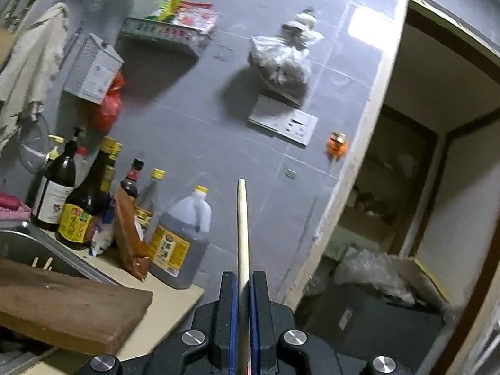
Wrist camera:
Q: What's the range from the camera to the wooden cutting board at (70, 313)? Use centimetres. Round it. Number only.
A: 30
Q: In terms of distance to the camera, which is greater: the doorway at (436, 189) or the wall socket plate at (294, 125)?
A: doorway
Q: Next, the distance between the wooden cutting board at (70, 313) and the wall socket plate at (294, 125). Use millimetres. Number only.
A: 668
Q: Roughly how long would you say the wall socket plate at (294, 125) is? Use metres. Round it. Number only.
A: 0.17
